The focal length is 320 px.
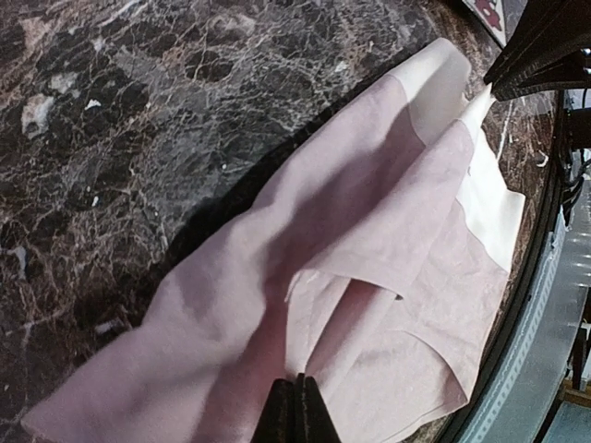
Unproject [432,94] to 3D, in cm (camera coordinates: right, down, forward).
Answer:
(8.6, -7.6, 16.5)

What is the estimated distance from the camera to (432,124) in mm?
163

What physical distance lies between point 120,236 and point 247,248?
4.6cm

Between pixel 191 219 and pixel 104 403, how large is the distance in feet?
0.26

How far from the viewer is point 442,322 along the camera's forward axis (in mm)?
183

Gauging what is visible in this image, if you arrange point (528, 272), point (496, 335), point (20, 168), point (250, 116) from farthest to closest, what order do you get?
point (528, 272)
point (496, 335)
point (250, 116)
point (20, 168)

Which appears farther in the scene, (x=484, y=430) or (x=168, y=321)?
(x=484, y=430)

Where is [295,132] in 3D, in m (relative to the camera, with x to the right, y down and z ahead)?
(0.003, -0.039, 0.133)

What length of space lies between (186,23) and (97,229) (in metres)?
0.09

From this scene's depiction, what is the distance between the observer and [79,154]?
0.09 meters

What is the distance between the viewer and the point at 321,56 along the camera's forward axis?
0.14m

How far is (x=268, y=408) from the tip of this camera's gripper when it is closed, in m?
0.02

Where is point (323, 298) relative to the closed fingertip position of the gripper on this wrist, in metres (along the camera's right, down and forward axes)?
(0.009, -0.030, 0.008)

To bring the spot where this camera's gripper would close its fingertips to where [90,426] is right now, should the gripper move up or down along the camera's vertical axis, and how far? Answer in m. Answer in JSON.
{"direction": "down", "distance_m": 0.027}

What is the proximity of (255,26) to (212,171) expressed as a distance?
6.9cm

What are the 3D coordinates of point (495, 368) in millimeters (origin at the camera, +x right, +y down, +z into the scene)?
(206, 145, 244)

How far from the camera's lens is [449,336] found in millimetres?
187

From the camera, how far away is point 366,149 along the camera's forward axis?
0.14m

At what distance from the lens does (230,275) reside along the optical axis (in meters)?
0.10

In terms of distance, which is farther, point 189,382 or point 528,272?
point 528,272

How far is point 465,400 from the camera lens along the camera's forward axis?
18.3cm

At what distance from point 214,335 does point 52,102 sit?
10.3 cm

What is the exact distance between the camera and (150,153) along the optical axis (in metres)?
0.11

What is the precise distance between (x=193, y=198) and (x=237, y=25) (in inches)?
3.07

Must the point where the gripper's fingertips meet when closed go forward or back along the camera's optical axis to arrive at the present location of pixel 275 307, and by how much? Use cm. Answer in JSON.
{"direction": "forward", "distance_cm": 1.9}

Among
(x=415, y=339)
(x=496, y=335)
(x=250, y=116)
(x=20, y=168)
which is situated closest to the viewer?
(x=20, y=168)
